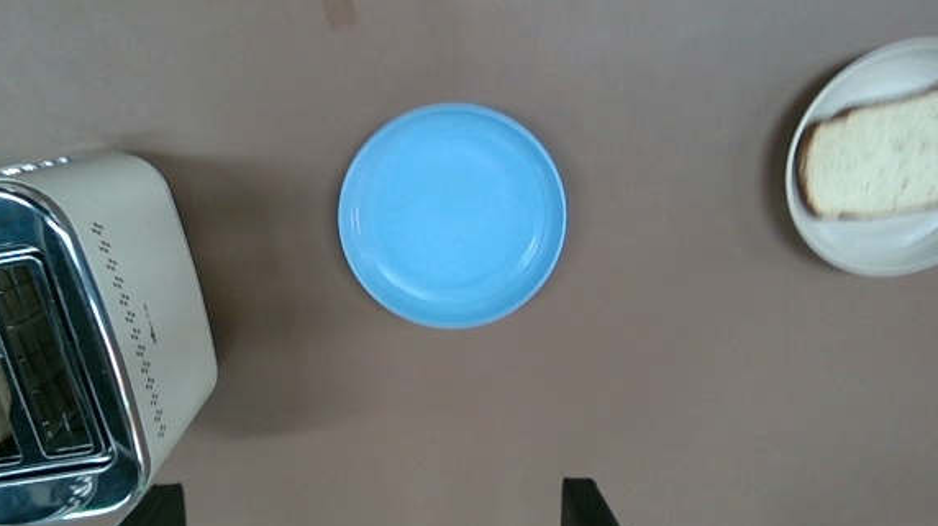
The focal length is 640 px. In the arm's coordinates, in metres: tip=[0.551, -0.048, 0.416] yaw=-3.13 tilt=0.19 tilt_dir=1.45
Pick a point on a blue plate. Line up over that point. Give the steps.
Blue plate: at (451, 194)
Where the gripper would land: (417, 195)
Gap right in the image ~ 0.031 m
Gap up in the image ~ 0.001 m
Image right, in the arm's axes = (cos(yaw), sin(yaw)) = (cos(-3.13), sin(-3.13)) = (-1.000, -0.012)
Image up, in the arm's axes = (-sin(yaw), cos(yaw)) = (0.012, -1.000)
Move = gap right * image right + gap up * image up = 0.031 * (-1.000, -0.012) + 0.001 * (0.012, -1.000) = (-0.031, -0.001) m
New position = tip + move = (0.551, -0.048) + (-0.031, -0.001) = (0.520, -0.049) m
Distance to move = sqrt((-0.031)**2 + (-0.001)**2) = 0.031 m
Already lined up (within 0.02 m)? 0.031 >= 0.02, so no
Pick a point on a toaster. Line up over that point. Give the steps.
Toaster: at (64, 254)
Where the gripper would land: (417, 195)
Gap right in the image ~ -0.220 m
Gap up in the image ~ 0.000 m
Image right, in the arm's axes = (cos(yaw), sin(yaw)) = (cos(-3.13), sin(-3.13)) = (-1.000, -0.012)
Image up, in the arm's axes = (-sin(yaw), cos(yaw)) = (0.012, -1.000)
Move = gap right * image right + gap up * image up = -0.220 * (-1.000, -0.012) + 0.000 * (0.012, -1.000) = (0.220, 0.003) m
New position = tip + move = (0.551, -0.048) + (0.220, 0.003) = (0.771, -0.045) m
Distance to move = sqrt(0.220**2 + 0.003**2) = 0.220 m
Already lined up (within 0.02 m)? 0.220 >= 0.02, so no
